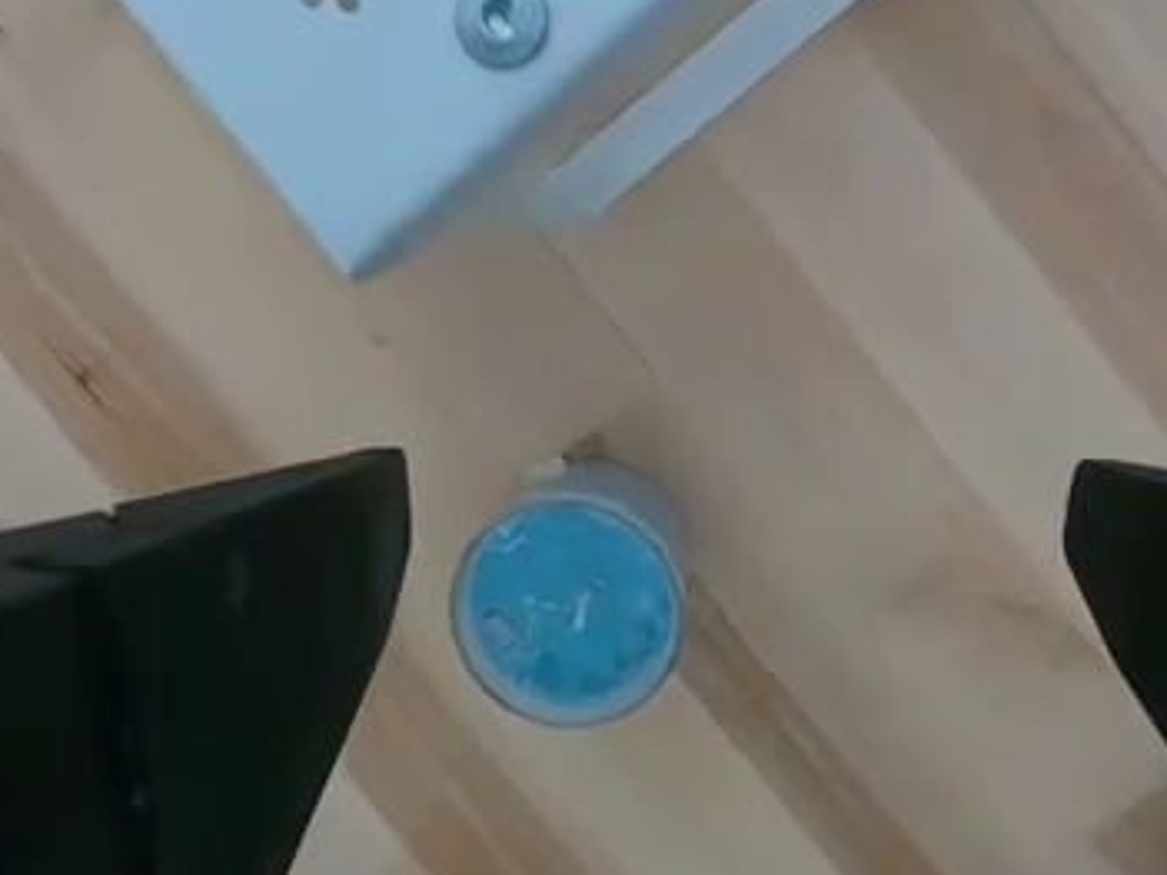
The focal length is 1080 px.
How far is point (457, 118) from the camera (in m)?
0.11
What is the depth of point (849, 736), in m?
0.27
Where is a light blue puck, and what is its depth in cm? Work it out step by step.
Location: (563, 610)
Edge pixels: (453, 610), (679, 610)
Size in pixels = 679 − 453 = 226 px
Physical size ≈ 5.0 cm
Depth = focal length × physical size / size in pixels = 1080 × 5.0 / 226 = 23.9 cm
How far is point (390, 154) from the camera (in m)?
0.11
